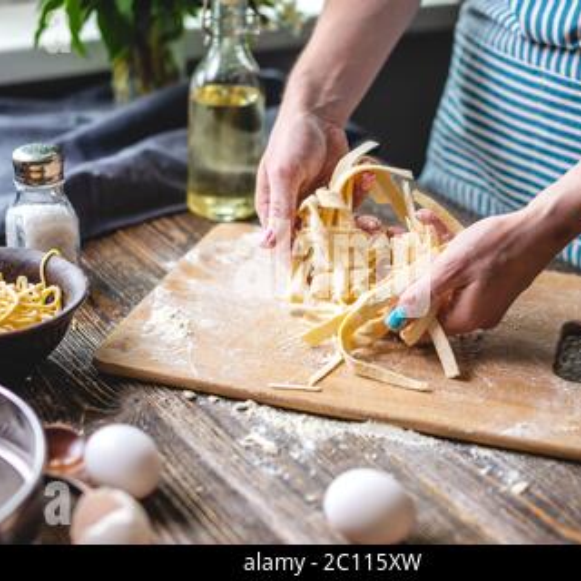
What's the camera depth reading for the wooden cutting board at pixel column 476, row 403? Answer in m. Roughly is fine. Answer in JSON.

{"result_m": 1.2}

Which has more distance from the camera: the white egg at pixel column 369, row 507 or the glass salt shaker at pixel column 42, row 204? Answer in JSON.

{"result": "glass salt shaker"}

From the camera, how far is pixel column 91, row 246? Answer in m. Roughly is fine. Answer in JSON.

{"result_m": 1.4}

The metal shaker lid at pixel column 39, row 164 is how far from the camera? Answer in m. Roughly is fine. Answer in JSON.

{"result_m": 1.3}

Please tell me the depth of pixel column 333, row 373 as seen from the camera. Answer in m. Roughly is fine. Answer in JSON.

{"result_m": 1.2}

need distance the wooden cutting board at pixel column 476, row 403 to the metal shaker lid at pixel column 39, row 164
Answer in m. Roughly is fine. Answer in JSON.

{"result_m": 0.4}

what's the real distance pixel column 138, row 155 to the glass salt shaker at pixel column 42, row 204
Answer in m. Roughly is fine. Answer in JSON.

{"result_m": 0.2}

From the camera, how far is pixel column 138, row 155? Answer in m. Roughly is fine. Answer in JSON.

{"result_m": 1.5}

